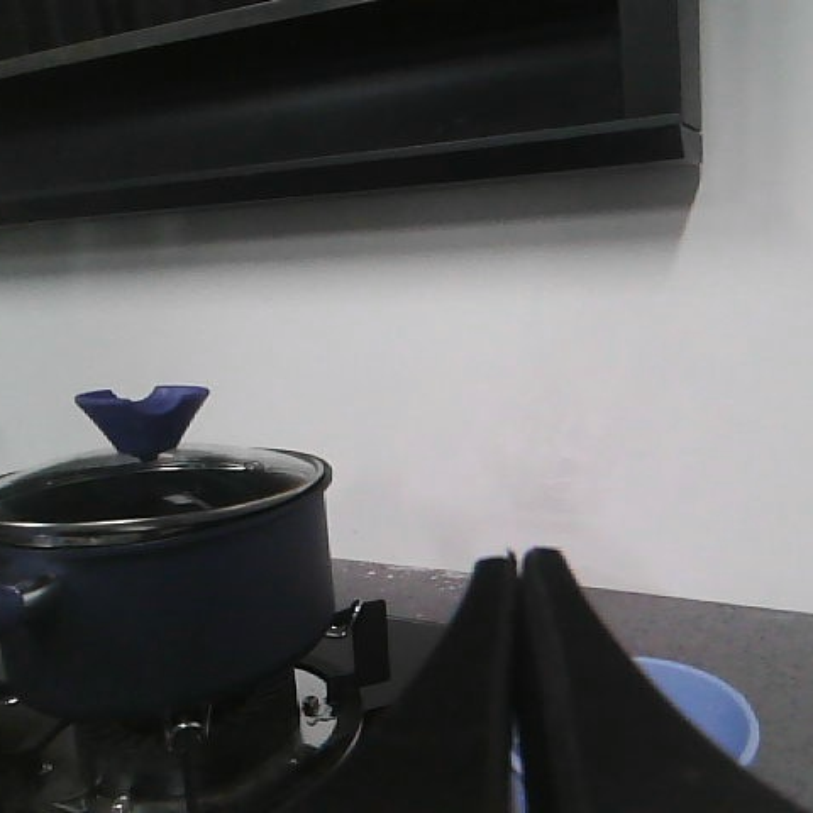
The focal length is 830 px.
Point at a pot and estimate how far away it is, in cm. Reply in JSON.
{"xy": [156, 580], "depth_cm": 35.2}
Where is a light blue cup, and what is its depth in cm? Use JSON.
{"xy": [713, 707], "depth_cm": 27.9}
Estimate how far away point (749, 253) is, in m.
0.541
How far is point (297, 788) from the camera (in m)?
0.396
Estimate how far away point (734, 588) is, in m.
0.583
